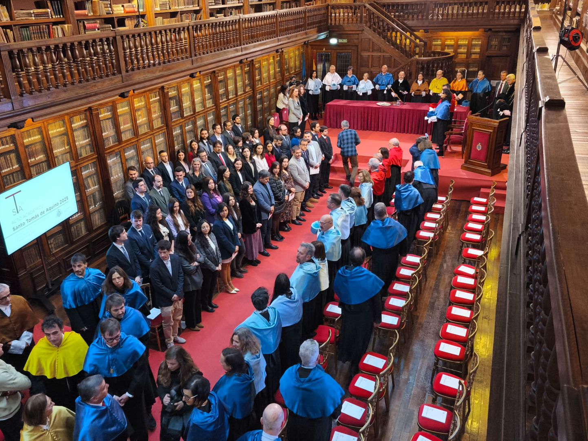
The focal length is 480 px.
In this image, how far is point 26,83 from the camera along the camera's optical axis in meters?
6.72

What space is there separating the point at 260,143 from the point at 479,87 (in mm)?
7853

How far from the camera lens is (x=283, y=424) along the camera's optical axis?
13.1ft

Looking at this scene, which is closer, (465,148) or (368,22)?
(465,148)

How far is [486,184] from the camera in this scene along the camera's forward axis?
1102 centimetres

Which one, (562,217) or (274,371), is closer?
(562,217)

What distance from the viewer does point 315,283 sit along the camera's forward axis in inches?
236

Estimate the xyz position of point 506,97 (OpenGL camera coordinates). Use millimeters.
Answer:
(5347, 3088, -12391)

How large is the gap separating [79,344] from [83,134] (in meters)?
5.13

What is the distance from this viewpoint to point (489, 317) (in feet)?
23.7

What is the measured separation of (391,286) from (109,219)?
5515mm

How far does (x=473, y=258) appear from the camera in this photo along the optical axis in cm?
747

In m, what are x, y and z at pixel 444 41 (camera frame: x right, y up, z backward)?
(5.54, 6.61, -18.12)

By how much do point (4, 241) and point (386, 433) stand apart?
5413 mm

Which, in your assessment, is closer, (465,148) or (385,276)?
(385,276)

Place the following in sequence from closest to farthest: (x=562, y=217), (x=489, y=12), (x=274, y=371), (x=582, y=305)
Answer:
1. (x=582, y=305)
2. (x=562, y=217)
3. (x=274, y=371)
4. (x=489, y=12)

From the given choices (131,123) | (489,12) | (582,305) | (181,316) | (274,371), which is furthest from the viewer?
(489,12)

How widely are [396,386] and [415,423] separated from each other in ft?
1.95

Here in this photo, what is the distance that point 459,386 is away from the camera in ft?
15.8

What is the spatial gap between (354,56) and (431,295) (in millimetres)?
11873

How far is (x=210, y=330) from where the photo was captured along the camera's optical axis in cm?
692

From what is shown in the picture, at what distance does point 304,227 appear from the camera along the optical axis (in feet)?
33.8

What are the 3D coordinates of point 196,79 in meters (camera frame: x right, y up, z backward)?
(-2.37, 3.43, -11.65)
